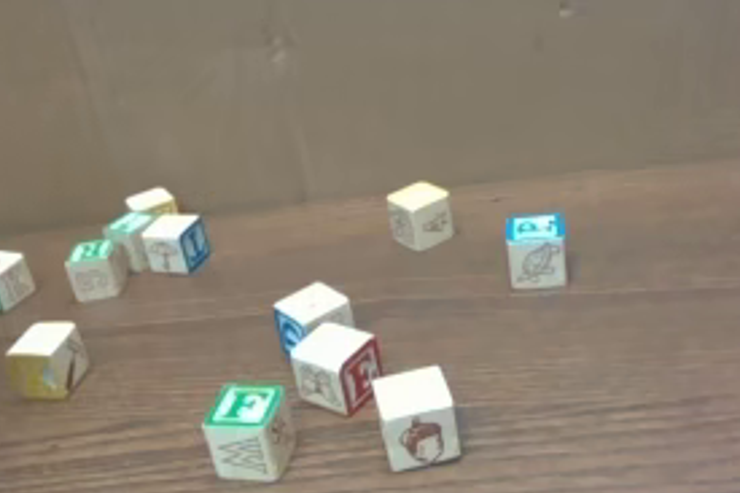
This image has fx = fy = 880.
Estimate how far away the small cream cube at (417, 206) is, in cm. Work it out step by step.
Physical size ≈ 4.2 cm
Edges: (414, 183), (425, 249)
Apparent size = √((425 − 414)² + (249 − 183)²) = 67 px
Depth = focal length × physical size / apparent size = 880 × 4.2 / 67 = 55.2 cm
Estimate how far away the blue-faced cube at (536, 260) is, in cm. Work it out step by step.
Physical size ≈ 4.0 cm
Edges: (536, 214), (536, 286)
Apparent size = 286 − 214 = 72 px
Depth = focal length × physical size / apparent size = 880 × 4.0 / 72 = 48.9 cm
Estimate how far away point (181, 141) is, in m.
0.66
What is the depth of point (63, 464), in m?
0.43
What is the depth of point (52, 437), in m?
0.45
